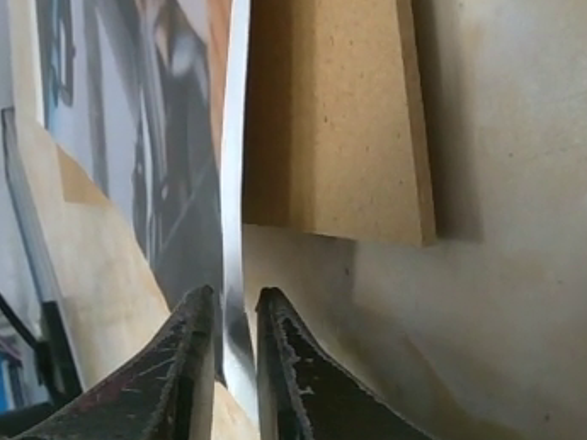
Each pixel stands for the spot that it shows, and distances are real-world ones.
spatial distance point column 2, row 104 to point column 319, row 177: 0.574 meters
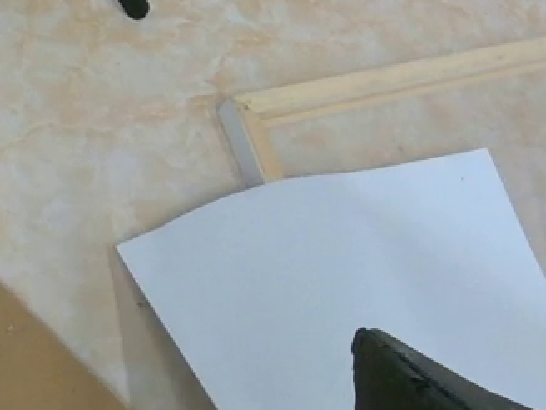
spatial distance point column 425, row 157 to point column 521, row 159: 0.087 meters
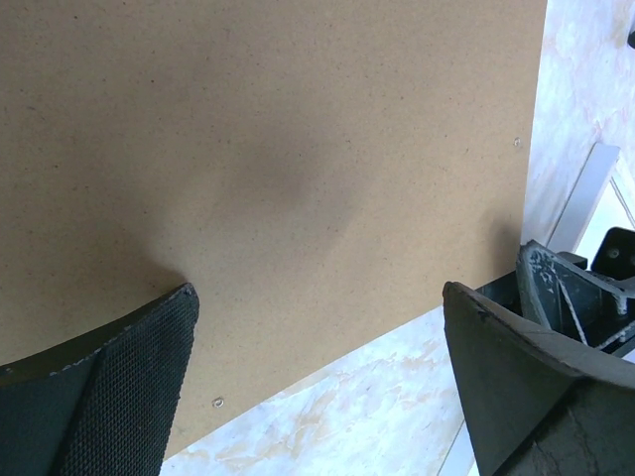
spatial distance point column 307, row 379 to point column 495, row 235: 0.163 meters
